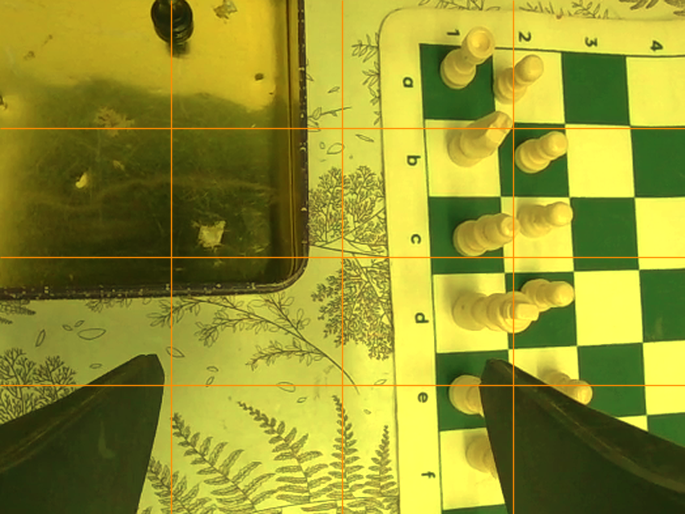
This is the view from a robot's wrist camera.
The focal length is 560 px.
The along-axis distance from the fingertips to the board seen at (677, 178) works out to 0.153 m.
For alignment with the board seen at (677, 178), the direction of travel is right.
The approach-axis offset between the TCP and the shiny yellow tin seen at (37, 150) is 0.119 m.
